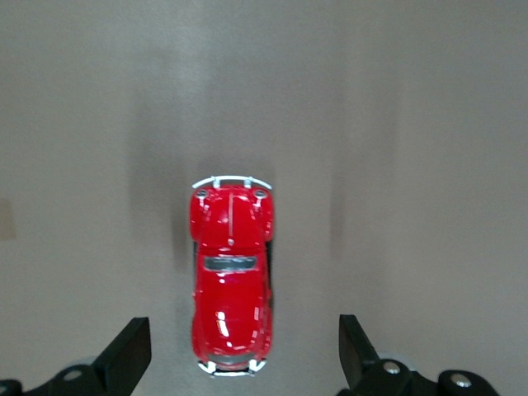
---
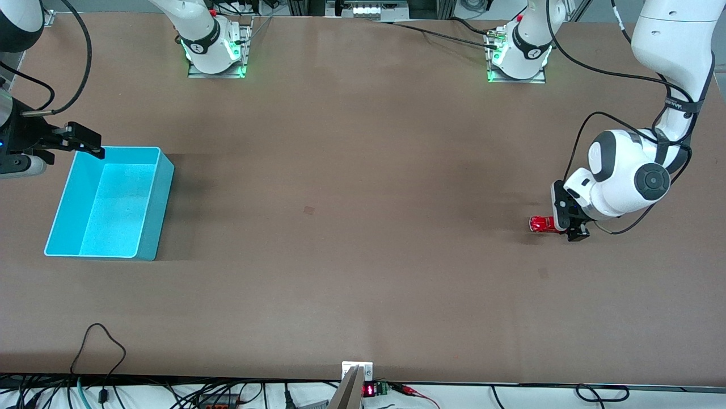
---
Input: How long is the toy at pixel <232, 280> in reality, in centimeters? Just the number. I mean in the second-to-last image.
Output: 11.3
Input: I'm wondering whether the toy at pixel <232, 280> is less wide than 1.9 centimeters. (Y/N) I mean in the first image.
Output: N.
